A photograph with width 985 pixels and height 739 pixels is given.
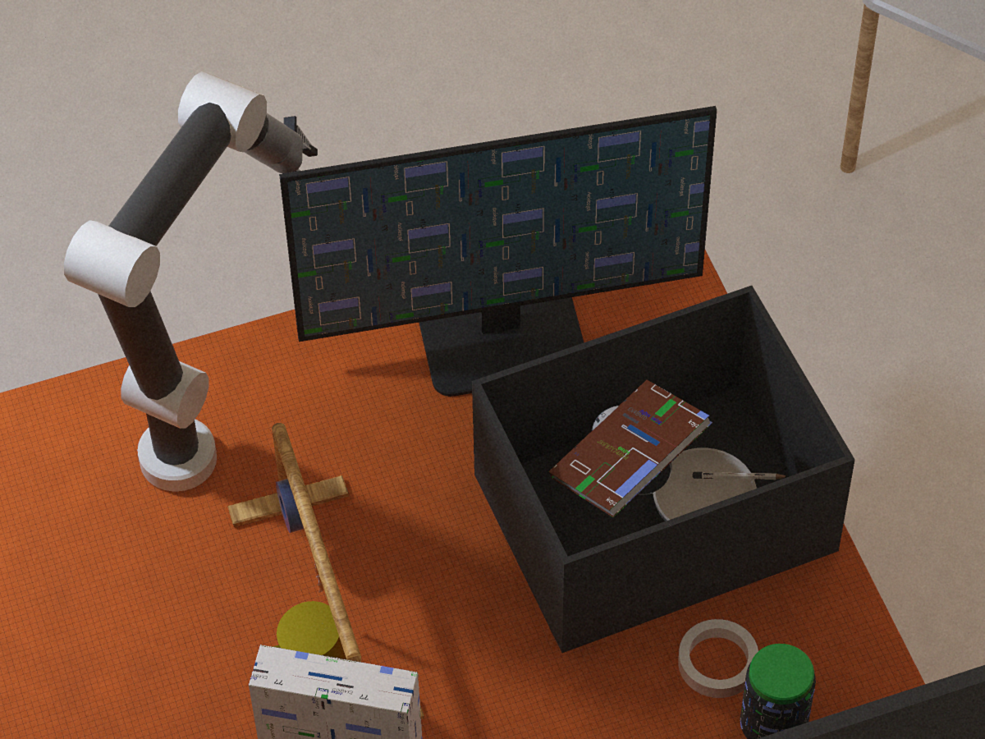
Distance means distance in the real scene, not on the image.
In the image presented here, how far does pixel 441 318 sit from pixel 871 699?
2.586ft

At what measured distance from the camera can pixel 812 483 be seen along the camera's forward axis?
11.272ft

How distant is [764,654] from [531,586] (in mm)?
359

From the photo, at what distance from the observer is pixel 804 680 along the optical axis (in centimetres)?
334.2

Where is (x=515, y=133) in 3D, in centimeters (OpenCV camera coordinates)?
(4.3, -43.2, 497.5)

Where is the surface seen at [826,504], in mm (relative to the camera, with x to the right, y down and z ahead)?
(429, 174, 3495)

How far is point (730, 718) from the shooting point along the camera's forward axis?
3.468 m

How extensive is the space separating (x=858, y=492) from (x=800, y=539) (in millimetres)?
996

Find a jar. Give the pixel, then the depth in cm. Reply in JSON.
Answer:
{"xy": [776, 690], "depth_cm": 333.4}

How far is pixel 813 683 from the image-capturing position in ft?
11.020

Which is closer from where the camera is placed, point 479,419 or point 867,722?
point 867,722

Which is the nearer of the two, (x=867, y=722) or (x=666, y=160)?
(x=867, y=722)

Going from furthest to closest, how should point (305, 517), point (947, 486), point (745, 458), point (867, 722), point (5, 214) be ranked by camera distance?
point (5, 214)
point (947, 486)
point (745, 458)
point (305, 517)
point (867, 722)

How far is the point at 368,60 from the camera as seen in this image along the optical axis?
508.3 cm

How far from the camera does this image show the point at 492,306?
147.53 inches

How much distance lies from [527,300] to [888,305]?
1179 mm

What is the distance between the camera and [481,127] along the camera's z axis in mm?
4984

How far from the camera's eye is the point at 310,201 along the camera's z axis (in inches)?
137.32
